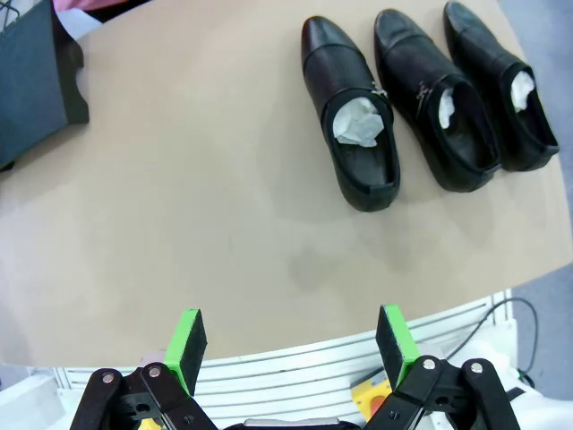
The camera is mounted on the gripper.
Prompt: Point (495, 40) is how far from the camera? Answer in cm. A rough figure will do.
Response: 34 cm.

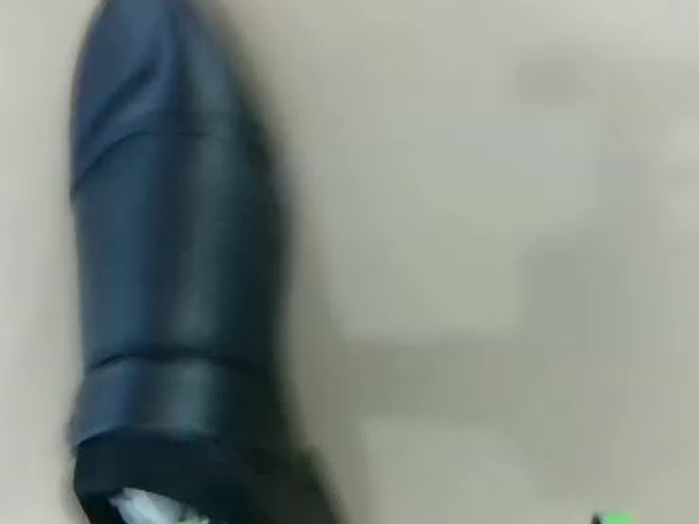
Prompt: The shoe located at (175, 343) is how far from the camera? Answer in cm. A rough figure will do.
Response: 20 cm.

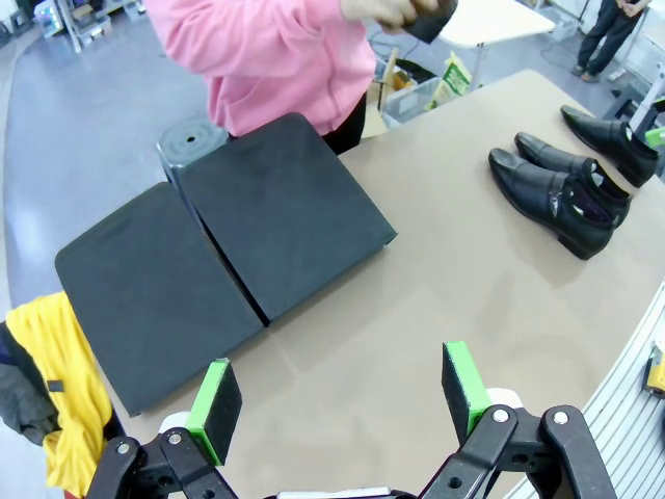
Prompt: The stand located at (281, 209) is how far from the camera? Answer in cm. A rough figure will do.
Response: 51 cm.

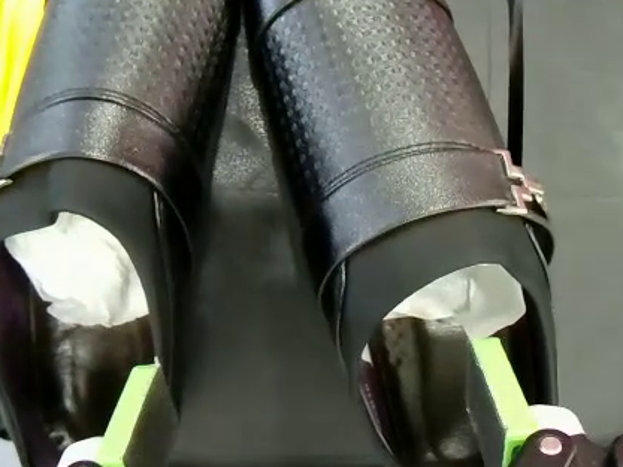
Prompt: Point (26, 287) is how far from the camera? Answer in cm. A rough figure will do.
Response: 18 cm.

